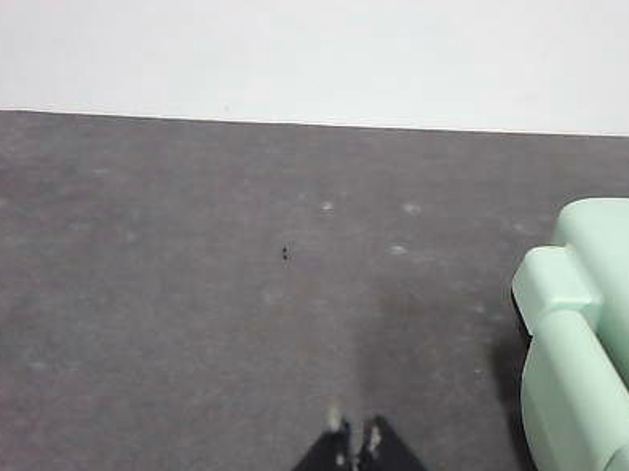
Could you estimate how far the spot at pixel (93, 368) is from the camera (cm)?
About 35.6 cm.
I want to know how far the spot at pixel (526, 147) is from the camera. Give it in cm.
67.7 cm or so.
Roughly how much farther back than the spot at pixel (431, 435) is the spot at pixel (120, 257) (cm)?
By about 14.0 cm.
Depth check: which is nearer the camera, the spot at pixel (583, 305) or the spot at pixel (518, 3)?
Going with the spot at pixel (583, 305).
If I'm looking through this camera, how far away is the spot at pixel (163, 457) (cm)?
The spot at pixel (163, 457) sits about 30.4 cm away.
